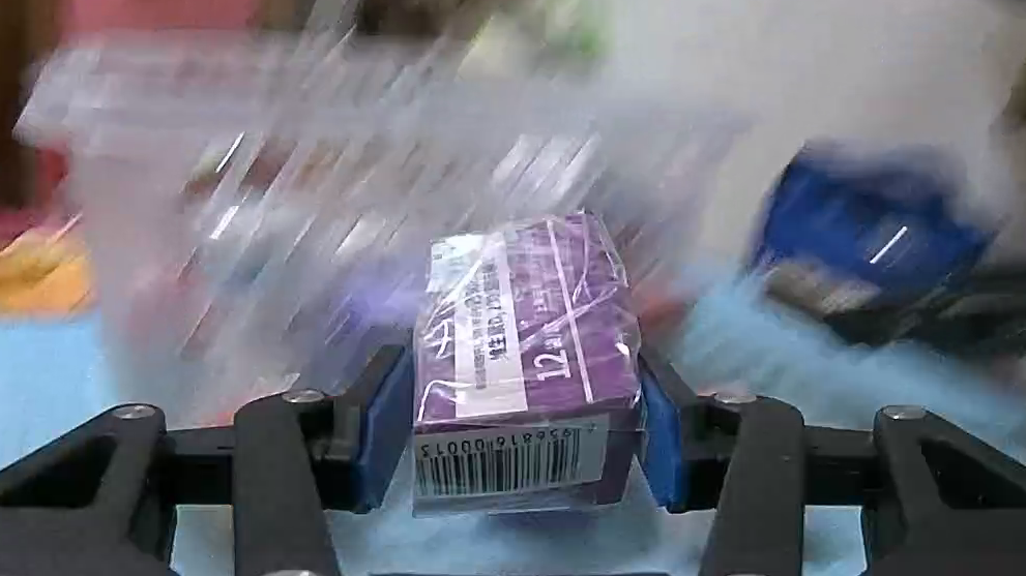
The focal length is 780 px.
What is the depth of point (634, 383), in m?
0.134
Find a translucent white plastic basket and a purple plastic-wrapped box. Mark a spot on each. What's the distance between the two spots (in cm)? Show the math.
Translucent white plastic basket: at (259, 187), depth ≈ 22.7 cm
Purple plastic-wrapped box: at (524, 346), depth ≈ 14.8 cm
Gap in the image plane ≈ 8.6 cm
Depth gap = 22.7 − 14.8 = 7.9 cm
Distance = √(gap in the image plane² + depth gap²) = √(8.6² + 7.9²) = 11.7 cm
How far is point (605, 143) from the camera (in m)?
0.282
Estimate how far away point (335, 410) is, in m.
0.118
